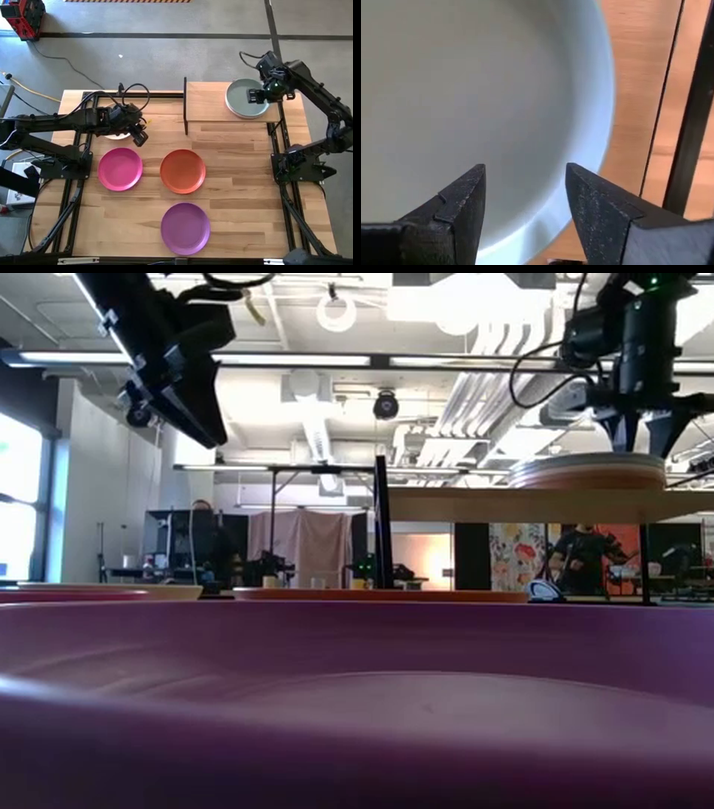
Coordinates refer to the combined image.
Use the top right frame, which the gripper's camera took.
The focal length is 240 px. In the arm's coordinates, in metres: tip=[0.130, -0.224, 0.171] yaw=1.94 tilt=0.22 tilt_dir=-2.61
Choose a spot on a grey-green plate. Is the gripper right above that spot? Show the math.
Grey-green plate: pixel (413, 87)
Spot straight below the gripper: (526, 154)
Error right in the picture ≈ -0.066 m
Error up in the picture ≈ 0.040 m
Picture right, in the arm's axes = (cos(yaw), sin(yaw)) = (cos(1.94), sin(1.94)) = (-0.361, 0.933)
Picture up, in the arm's axes = (-sin(yaw), cos(yaw)) = (-0.933, -0.361)
Move = error right × picture right + error up × picture up = -0.066 × (-0.361, 0.933) + 0.040 × (-0.933, -0.361) = (-0.013, -0.076) m
Target = tip + move = (0.130, -0.224) + (-0.013, -0.076) = (0.117, -0.300) m
Length of the move = √((-0.013)² + (-0.076)²) = 0.077 m
Lined up (within 0.02 m)? 0.077 ≥ 0.02, so no
